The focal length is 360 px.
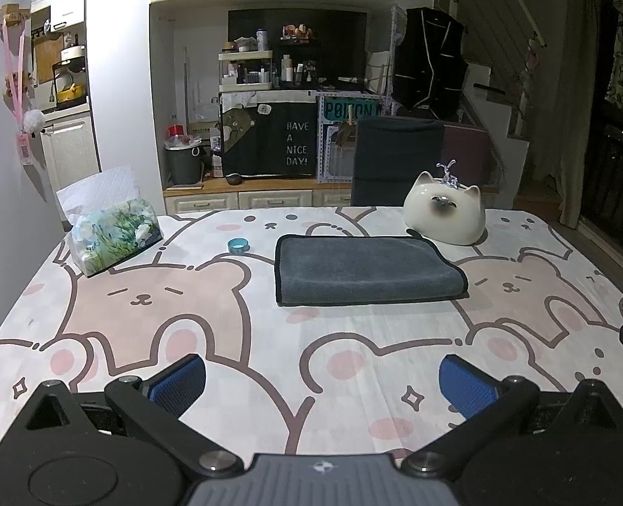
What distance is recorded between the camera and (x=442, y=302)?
20.65 inches

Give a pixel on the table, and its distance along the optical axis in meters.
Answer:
(276, 336), 0.458 meters

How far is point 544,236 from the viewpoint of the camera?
73.8 centimetres

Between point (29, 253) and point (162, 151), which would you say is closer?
point (29, 253)

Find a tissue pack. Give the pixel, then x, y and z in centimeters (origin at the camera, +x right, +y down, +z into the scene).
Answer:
(109, 227), at (-37.0, -5.2, 57.4)

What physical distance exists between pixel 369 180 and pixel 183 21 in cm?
184.8

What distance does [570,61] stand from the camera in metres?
2.13

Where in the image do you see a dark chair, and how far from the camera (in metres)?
[397, 161], 1.391 metres

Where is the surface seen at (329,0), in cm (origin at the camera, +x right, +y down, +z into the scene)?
(10.0, -162.5, 184.7)

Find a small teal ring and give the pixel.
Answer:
[238,244]

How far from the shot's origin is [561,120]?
8.029ft

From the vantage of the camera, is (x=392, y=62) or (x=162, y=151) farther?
(x=162, y=151)

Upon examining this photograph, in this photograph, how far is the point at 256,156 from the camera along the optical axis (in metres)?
2.25

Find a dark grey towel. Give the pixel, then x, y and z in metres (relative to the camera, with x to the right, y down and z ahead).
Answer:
(368, 271), at (0.092, 0.029, 0.569)

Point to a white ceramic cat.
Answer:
(445, 215)

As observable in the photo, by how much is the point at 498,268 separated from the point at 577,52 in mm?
3003

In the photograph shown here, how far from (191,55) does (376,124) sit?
165.4cm

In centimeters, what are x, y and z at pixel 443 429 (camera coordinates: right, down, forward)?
(14.5, 19.4, 33.6)

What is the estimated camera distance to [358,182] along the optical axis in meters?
1.42

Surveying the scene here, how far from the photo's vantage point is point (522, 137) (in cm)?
224.3

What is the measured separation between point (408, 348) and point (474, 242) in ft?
1.14

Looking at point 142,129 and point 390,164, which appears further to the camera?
point 142,129

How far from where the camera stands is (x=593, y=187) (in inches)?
93.45
